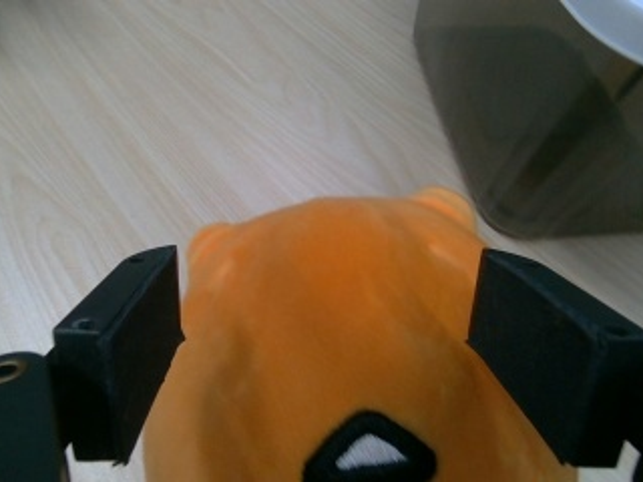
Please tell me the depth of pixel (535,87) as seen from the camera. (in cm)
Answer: Looking through the camera, pixel (535,87) is about 19.5 centimeters away.
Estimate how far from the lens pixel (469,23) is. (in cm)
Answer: Relative to the camera, pixel (469,23) sits at a depth of 23.8 centimeters.
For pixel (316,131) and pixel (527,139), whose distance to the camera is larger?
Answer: Of pixel (316,131) and pixel (527,139), the more distant from the viewpoint is pixel (316,131).
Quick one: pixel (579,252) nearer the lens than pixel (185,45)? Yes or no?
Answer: yes
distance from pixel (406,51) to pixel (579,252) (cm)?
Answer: Pixel (406,51) and pixel (579,252) are 18.4 centimeters apart.
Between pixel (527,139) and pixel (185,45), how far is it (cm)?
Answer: The estimated distance from pixel (527,139) to pixel (185,45) is 24.0 centimeters.
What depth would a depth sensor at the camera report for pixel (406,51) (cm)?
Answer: From the lens, pixel (406,51) is about 33.0 centimeters away.
